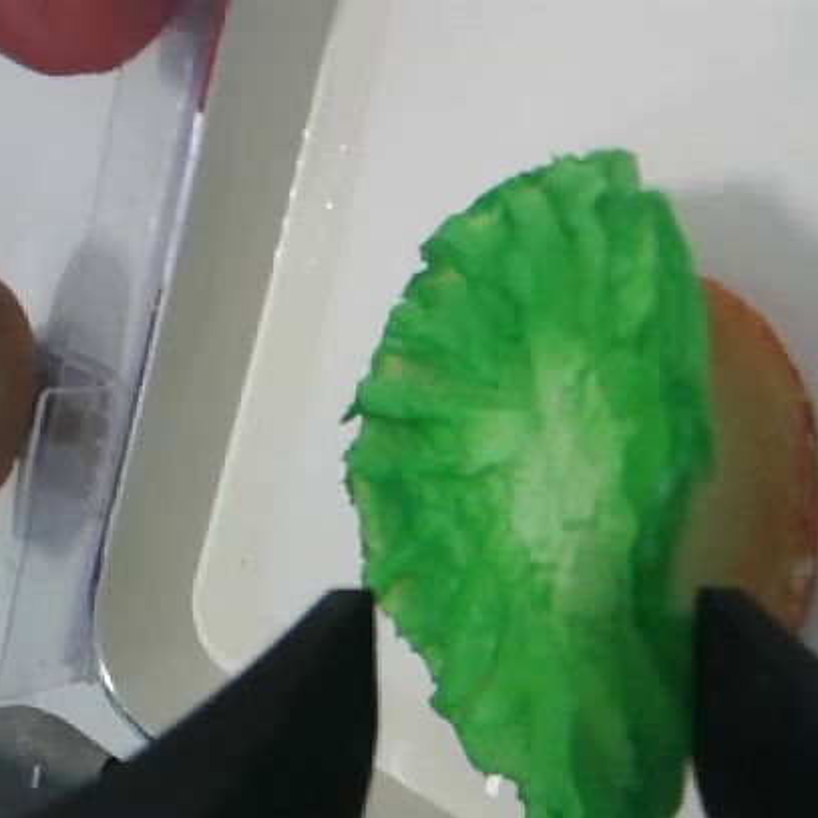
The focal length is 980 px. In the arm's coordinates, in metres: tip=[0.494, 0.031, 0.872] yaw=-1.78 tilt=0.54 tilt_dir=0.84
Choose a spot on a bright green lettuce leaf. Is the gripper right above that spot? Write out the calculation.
Bright green lettuce leaf: at (527, 461)
Spot straight below the gripper: (532, 652)
Offset right in the picture ≈ 0.001 m
Offset up in the picture ≈ 0.025 m
Picture right, in the arm's axes = (cos(yaw), sin(yaw)) = (cos(-1.78), sin(-1.78)) = (-0.208, -0.978)
Picture up, in the arm's axes = (-sin(yaw), cos(yaw)) = (0.978, -0.208)
Move = offset right × picture right + offset up × picture up = 0.001 × (-0.208, -0.978) + 0.025 × (0.978, -0.208) = (0.024, -0.006) m
Target = tip + move = (0.494, 0.031) + (0.024, -0.006) = (0.518, 0.025) m
Distance to move = √(0.024² + (-0.006)²) = 0.025 m
Lined up (within 0.02 m)? 0.025 ≥ 0.02, so no
